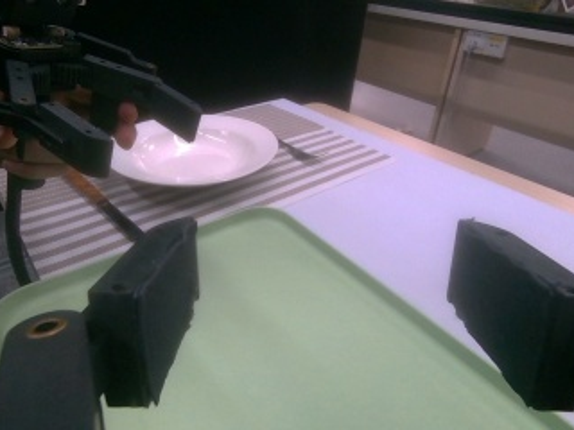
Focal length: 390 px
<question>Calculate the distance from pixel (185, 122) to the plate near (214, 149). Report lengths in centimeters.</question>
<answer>about 28.9 centimeters</answer>
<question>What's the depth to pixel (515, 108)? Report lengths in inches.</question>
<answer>about 59.0 inches</answer>
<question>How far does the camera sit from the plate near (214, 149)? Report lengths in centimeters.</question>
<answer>about 54.1 centimeters</answer>
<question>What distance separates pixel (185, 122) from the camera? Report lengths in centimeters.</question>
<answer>about 25.6 centimeters</answer>
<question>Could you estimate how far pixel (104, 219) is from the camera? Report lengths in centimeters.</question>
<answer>about 41.0 centimeters</answer>
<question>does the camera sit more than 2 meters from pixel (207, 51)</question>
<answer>no</answer>
